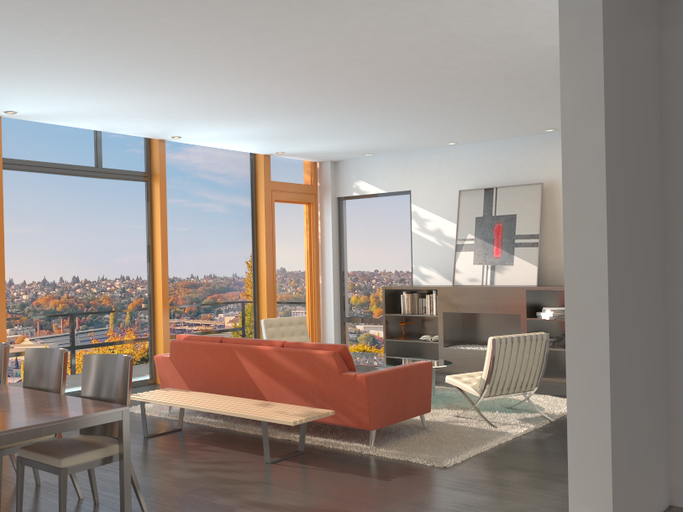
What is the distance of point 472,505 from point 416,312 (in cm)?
593

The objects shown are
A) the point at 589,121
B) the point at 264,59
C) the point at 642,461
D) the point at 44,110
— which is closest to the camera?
the point at 589,121

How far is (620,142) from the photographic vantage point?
3953 mm

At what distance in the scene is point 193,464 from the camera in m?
5.59

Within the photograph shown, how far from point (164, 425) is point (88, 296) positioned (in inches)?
99.8

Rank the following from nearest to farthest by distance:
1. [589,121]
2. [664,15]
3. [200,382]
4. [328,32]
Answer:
1. [589,121]
2. [664,15]
3. [328,32]
4. [200,382]

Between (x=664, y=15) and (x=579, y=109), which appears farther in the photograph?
(x=664, y=15)

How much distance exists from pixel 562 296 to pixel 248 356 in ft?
15.8

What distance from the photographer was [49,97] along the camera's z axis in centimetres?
700

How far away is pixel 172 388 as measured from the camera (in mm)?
7242

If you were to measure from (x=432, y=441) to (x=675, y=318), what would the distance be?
2.29 m

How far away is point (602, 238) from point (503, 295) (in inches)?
230

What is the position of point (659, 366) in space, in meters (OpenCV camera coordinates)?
(1.85, 0.65, 4.44)

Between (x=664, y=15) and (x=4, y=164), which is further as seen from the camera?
(x=4, y=164)

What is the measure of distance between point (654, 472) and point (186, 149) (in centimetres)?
745

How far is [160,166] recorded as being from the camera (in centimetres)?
946

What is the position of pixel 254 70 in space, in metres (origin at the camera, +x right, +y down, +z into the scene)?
(-0.74, -1.56, 6.26)

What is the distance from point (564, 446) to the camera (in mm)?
6008

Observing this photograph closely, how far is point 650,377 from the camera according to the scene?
4.30 m

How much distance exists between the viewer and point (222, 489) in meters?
4.95

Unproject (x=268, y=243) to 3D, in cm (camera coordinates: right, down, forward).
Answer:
(-109, -18, 1105)

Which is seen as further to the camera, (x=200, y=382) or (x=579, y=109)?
(x=200, y=382)

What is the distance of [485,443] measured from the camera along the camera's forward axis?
6.01 m
